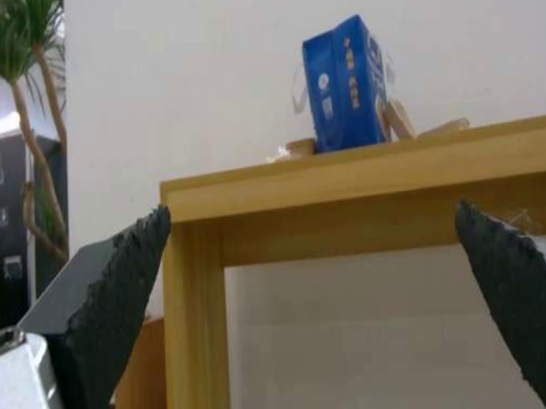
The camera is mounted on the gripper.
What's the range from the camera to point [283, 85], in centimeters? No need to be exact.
147 cm.
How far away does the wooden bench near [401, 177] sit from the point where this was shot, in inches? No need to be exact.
38 in.
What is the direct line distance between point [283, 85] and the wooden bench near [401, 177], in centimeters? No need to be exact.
67 cm.
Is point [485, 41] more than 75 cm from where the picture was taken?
Yep.
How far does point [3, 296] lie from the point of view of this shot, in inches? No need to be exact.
83 in.
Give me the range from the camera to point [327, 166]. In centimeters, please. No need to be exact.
104 cm.
